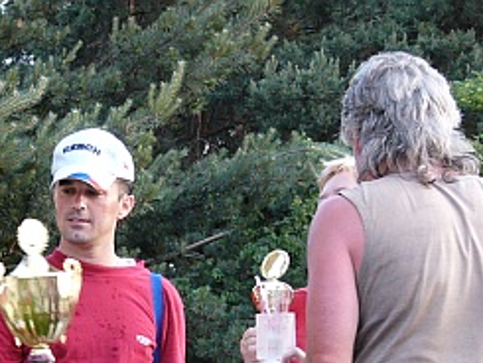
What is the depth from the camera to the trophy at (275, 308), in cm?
455.0
